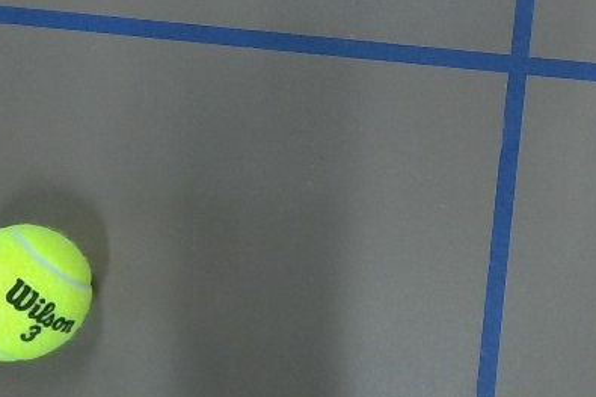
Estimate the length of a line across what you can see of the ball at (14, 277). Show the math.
True span ≈ 6.5 cm
Edges: (10, 227), (23, 359)
Span in the image = √((23 − 10)² + (359 − 227)²) = 133 px
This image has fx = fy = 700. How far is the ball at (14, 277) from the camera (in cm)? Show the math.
Depth = focal length × true span / span in the image = 700 × 6.5 / 133 = 34.2 cm
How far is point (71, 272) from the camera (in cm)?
35.0
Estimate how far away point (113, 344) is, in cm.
38.9
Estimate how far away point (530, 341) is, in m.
0.380
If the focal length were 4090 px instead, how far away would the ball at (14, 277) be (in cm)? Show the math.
Depth = focal length × true span / span in the image = 4090 × 6.5 / 133 = 199.9 cm
